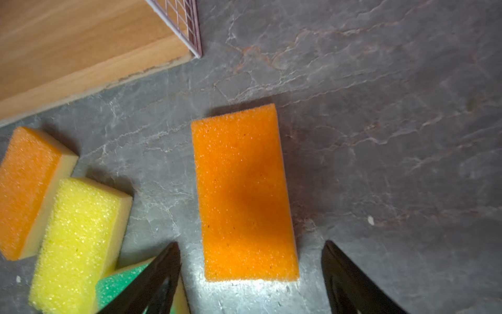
1. Moving a pointer leftward across the image, is the shelved orange sponge at (248,237) reached after the yellow sponge at (89,215)?
no
2. After mirroring the image horizontally, which of the two has the larger x coordinate, the shelved orange sponge at (248,237) or the yellow sponge at (89,215)?
the yellow sponge
